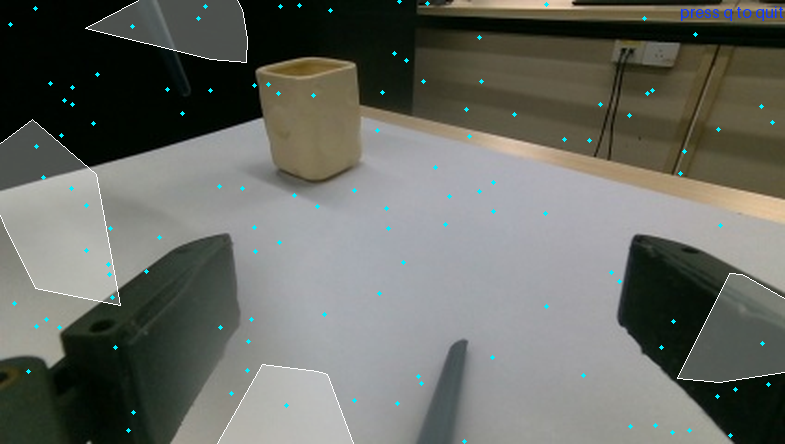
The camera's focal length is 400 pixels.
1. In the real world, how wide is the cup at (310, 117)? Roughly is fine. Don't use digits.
ten centimetres
